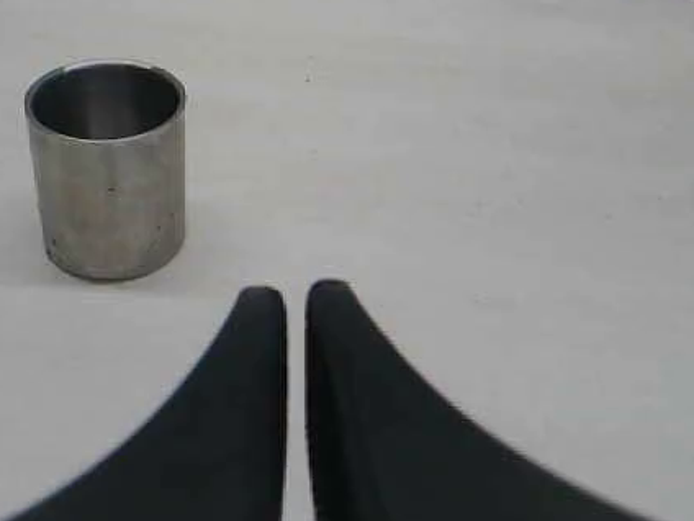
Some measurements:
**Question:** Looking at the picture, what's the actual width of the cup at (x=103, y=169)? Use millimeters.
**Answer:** 65mm

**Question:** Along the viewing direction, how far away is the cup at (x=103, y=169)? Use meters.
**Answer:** 0.332m

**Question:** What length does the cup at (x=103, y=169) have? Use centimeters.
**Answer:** 10.3cm

